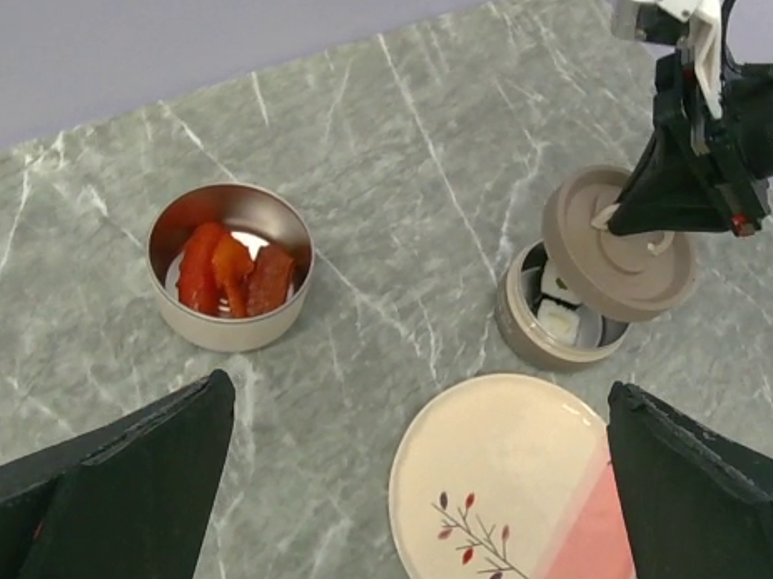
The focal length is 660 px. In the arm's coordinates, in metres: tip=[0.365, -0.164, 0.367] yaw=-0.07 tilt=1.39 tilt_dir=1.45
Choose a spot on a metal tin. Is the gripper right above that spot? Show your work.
Metal tin: at (252, 212)
Going straight down, the gripper lands at: (288, 576)
Offset right in the picture ~ -0.065 m
Offset up in the picture ~ 0.257 m
Picture right, in the arm's axes = (cos(yaw), sin(yaw)) = (cos(-0.07), sin(-0.07)) = (0.998, -0.070)
Picture up, in the arm's axes = (-sin(yaw), cos(yaw)) = (0.070, 0.998)
Move = offset right * picture right + offset up * picture up = -0.065 * (0.998, -0.070) + 0.257 * (0.070, 0.998) = (-0.047, 0.261) m
Target = tip + move = (0.365, -0.164) + (-0.047, 0.261) = (0.318, 0.097) m
Distance to move = sqrt((-0.047)**2 + 0.261**2) = 0.265 m
Lined up (within 0.02 m)? 0.265 >= 0.02, so no
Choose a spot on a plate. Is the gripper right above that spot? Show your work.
Plate: at (505, 511)
Going straight down, the gripper lands at: (288, 576)
Offset right in the picture ~ 0.157 m
Offset up in the picture ~ 0.055 m
Picture right, in the arm's axes = (cos(yaw), sin(yaw)) = (cos(-0.07), sin(-0.07)) = (0.998, -0.070)
Picture up, in the arm's axes = (-sin(yaw), cos(yaw)) = (0.070, 0.998)
Move = offset right * picture right + offset up * picture up = 0.157 * (0.998, -0.070) + 0.055 * (0.070, 0.998) = (0.161, 0.044) m
Target = tip + move = (0.365, -0.164) + (0.161, 0.044) = (0.526, -0.120) m
Distance to move = sqrt(0.161**2 + 0.044**2) = 0.167 m
Lined up (within 0.02 m)? 0.167 >= 0.02, so no
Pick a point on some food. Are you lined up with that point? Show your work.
Food: at (219, 269)
Going straight down, the gripper lands at: (288, 576)
Offset right in the picture ~ -0.080 m
Offset up in the picture ~ 0.203 m
Picture right, in the arm's axes = (cos(yaw), sin(yaw)) = (cos(-0.07), sin(-0.07)) = (0.998, -0.070)
Picture up, in the arm's axes = (-sin(yaw), cos(yaw)) = (0.070, 0.998)
Move = offset right * picture right + offset up * picture up = -0.080 * (0.998, -0.070) + 0.203 * (0.070, 0.998) = (-0.066, 0.208) m
Target = tip + move = (0.365, -0.164) + (-0.066, 0.208) = (0.299, 0.044) m
Distance to move = sqrt((-0.066)**2 + 0.208**2) = 0.218 m
Lined up (within 0.02 m)? 0.218 >= 0.02, so no
